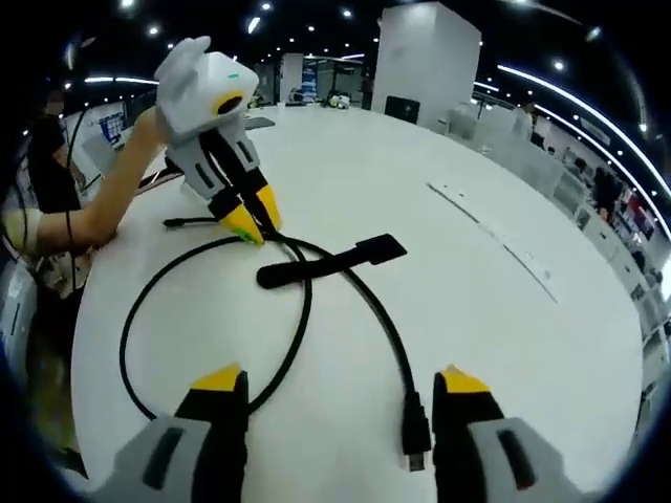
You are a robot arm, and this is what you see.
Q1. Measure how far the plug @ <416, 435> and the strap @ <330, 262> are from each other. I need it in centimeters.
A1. Approximately 15.5 centimeters.

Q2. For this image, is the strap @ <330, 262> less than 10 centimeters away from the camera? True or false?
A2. False.

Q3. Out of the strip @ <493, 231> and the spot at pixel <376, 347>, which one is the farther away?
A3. The strip @ <493, 231>.

